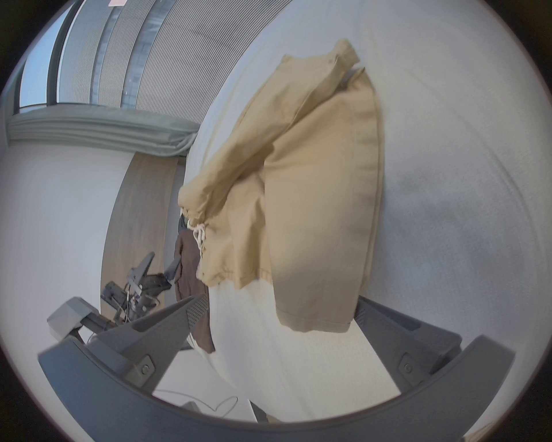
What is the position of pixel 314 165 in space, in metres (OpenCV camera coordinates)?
(0.037, -0.053, 0.133)

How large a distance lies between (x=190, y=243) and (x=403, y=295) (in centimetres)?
48.5

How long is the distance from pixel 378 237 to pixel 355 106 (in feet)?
0.359

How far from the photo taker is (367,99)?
91 mm

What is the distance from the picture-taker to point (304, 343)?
12.2 cm

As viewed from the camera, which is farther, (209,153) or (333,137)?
(209,153)

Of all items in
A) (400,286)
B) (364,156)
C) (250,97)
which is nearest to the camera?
(400,286)

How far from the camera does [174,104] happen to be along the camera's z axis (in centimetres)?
81.0

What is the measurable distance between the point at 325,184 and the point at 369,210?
42mm

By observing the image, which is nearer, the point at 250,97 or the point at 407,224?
the point at 407,224

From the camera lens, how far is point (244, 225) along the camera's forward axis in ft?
0.587

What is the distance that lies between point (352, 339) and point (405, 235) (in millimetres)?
87

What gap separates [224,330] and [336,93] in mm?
412

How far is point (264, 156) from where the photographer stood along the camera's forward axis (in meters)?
0.181

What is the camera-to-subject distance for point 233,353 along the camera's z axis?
22.7cm

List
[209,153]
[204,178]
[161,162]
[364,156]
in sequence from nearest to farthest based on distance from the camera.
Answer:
1. [364,156]
2. [204,178]
3. [209,153]
4. [161,162]

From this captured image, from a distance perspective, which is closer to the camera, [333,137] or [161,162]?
[333,137]

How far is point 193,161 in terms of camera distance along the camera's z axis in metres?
0.791

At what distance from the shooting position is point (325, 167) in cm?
12.5

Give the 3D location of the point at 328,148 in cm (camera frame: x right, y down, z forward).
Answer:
(4.8, -6.6, 12.3)

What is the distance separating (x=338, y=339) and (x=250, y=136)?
207mm

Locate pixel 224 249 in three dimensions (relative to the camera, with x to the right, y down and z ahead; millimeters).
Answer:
(-84, 45, 239)

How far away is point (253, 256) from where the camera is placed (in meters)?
0.189
